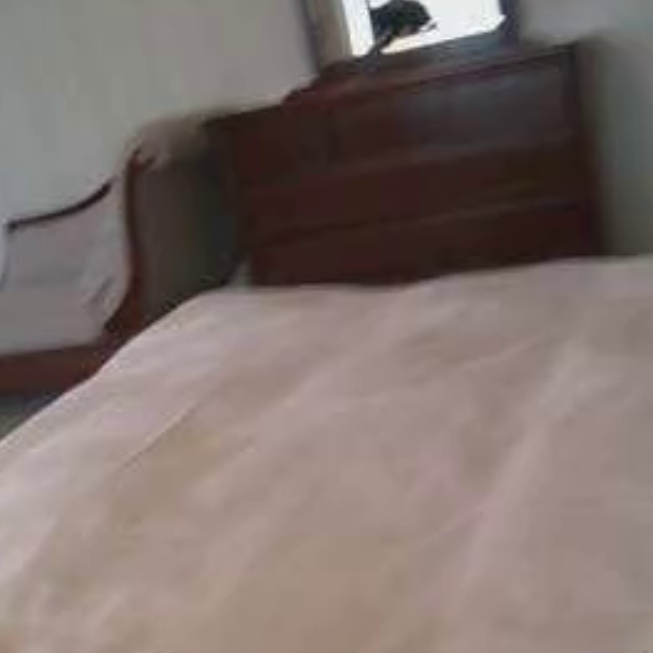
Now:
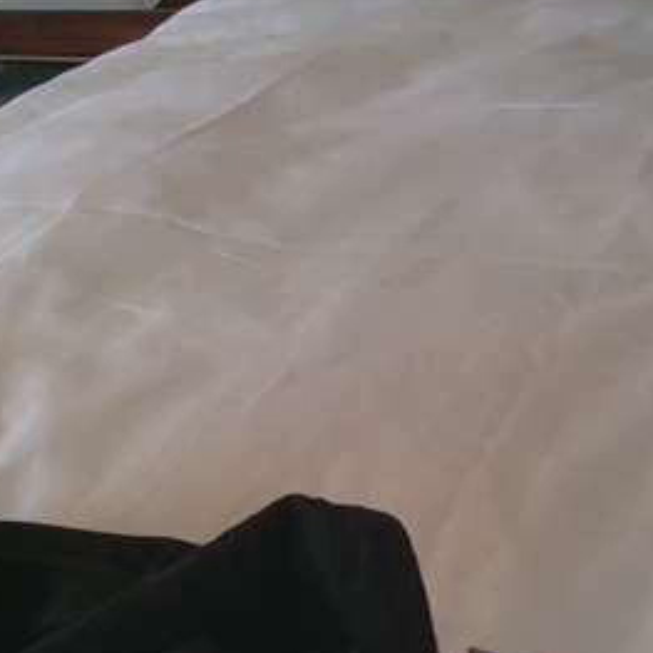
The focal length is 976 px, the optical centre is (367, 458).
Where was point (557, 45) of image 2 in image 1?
[406, 342]
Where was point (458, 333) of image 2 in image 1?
[315, 581]
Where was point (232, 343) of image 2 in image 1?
[167, 611]
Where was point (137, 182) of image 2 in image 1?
[98, 502]
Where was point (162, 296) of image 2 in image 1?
[119, 585]
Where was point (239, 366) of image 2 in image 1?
[172, 626]
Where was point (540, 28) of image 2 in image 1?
[395, 328]
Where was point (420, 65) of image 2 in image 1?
[304, 374]
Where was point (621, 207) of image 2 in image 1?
[434, 470]
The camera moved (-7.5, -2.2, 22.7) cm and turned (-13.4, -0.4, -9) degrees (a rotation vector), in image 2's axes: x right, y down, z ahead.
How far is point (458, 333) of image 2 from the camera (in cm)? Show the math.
Same point in image 1: (315, 581)
Lens distortion: small
Without the rotation = (315, 581) rotated by (13.4, 0.4, 9) degrees = (321, 343)
Parallax in x = 321 - 458 = -137 px
Pixels from centre = 321 - 367 = -46 px
Depth = (focal length × move right - pixels from centre × move ahead) / parallax = (976 × (-7.5) - (-46) × 22.7) / (-137) = (-7320 - (-1044.2)) / (-137) = -6275.8 / (-137) = 45.8 cm
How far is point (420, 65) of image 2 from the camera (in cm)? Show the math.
Same point in image 1: (304, 374)
Lens distortion: small
Without the rotation = (304, 374) rotated by (13.4, 0.4, 9) degrees = (341, 127)
Parallax in x = 341 - 420 = -79 px
Pixels from centre = 341 - 367 = -26 px
Depth = (focal length × move right - pixels from centre × move ahead) / parallax = (976 × (-7.5) - (-26) × 22.7) / (-79) = (-7320 - (-590.2)) / (-79) = -6729.8 / (-79) = 85.2 cm
